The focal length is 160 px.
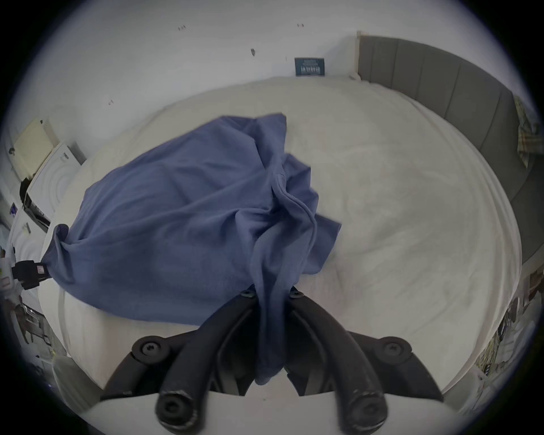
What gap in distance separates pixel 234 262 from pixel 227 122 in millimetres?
220

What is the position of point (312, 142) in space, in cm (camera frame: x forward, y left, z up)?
(23.3, -6.4, 11.9)

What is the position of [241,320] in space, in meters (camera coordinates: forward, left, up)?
(0.068, 0.015, -0.050)

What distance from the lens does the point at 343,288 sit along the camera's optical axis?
0.13m

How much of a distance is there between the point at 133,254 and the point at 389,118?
21.40 inches

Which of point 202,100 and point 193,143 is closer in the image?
point 193,143

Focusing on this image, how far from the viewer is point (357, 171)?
0.632ft

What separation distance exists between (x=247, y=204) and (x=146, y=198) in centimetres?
17.5

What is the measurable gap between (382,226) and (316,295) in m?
0.10

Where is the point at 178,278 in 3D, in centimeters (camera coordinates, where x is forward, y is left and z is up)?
(13.9, 9.4, -6.2)

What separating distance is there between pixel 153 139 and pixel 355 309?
0.57 metres

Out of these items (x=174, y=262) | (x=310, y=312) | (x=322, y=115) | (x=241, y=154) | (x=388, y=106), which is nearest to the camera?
(x=310, y=312)

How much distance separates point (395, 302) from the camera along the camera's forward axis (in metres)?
0.11

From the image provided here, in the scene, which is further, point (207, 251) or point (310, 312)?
point (207, 251)

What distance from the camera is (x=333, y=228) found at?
15.2 centimetres

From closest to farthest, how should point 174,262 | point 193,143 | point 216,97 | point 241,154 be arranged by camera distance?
1. point 174,262
2. point 241,154
3. point 193,143
4. point 216,97

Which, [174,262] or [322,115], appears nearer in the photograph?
[174,262]

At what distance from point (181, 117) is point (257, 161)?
0.45m

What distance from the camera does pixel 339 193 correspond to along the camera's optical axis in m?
0.18

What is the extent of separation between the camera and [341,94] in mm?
362

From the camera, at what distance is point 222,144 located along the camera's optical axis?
0.21 meters

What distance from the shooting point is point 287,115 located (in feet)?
0.96

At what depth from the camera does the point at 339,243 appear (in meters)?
0.15
